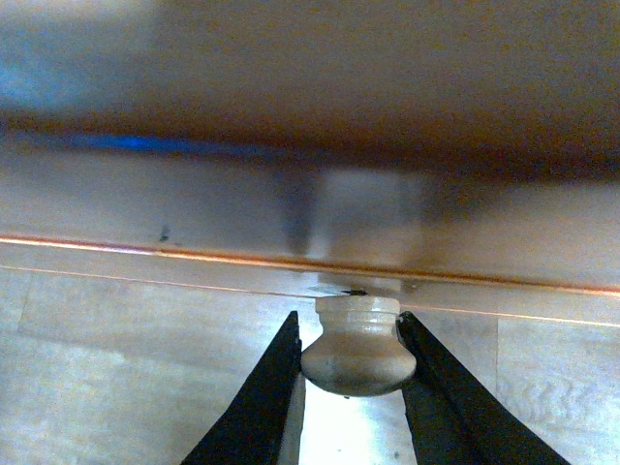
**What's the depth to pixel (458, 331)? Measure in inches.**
around 15.9 inches

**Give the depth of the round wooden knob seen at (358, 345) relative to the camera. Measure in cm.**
around 8.0 centimeters

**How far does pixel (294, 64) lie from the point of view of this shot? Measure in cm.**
around 3.8 centimeters

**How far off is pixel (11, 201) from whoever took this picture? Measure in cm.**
around 7.4 centimeters

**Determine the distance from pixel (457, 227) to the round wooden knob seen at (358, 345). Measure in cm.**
around 3.4 centimeters

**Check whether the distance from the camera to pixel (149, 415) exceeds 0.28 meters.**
yes

